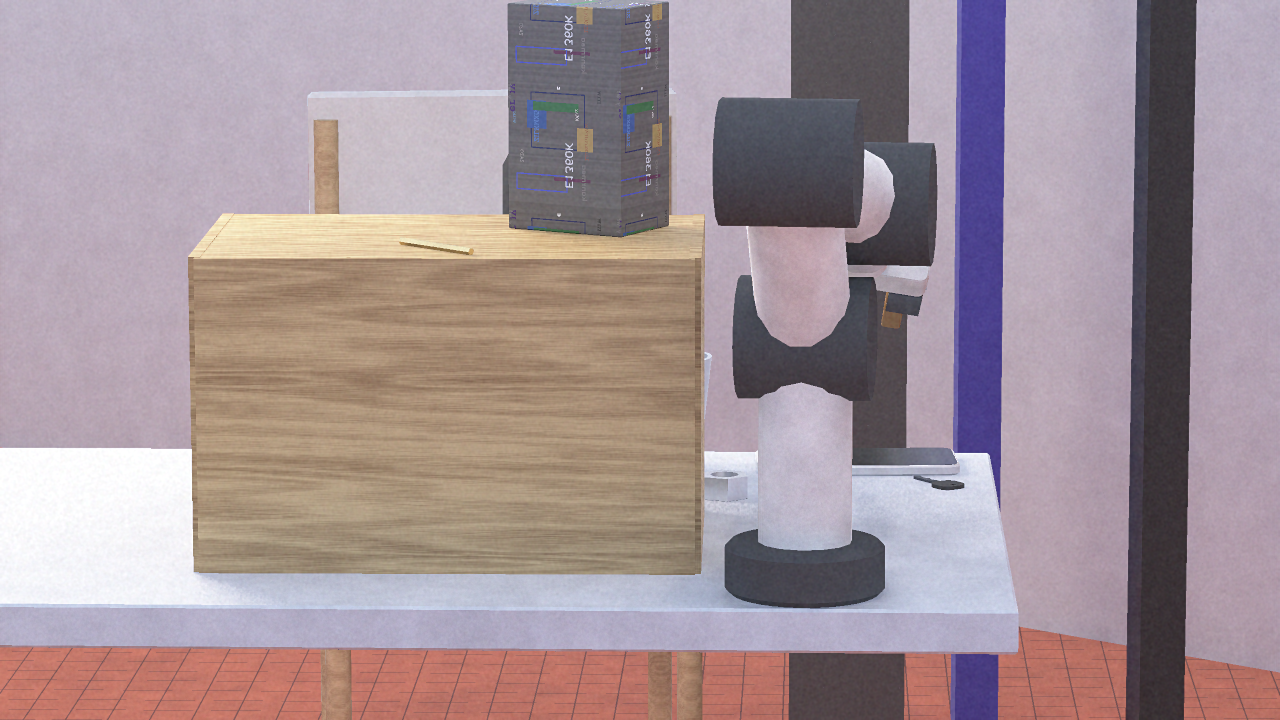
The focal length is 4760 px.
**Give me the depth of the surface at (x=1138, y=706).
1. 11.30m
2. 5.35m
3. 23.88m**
2

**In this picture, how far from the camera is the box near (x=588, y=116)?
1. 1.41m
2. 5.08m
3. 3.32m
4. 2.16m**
3

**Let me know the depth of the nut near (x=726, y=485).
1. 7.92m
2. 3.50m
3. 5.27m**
2

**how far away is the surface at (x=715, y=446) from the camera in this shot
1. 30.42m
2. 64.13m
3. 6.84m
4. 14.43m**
3

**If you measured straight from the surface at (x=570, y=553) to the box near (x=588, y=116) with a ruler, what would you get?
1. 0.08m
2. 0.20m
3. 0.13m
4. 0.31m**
4

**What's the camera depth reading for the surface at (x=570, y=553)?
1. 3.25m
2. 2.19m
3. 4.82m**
1

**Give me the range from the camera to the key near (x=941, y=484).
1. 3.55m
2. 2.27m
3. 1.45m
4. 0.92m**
1

